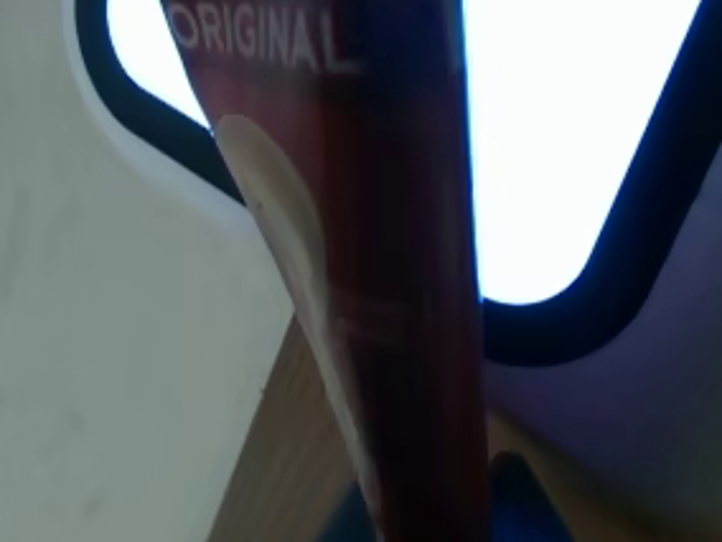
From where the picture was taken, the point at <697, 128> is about 3 in away.
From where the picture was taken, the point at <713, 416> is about 3 in away.
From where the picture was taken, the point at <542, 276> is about 3 in away.
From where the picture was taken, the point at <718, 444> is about 3 in away.
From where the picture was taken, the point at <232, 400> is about 11 in away.
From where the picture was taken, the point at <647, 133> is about 3 in away.
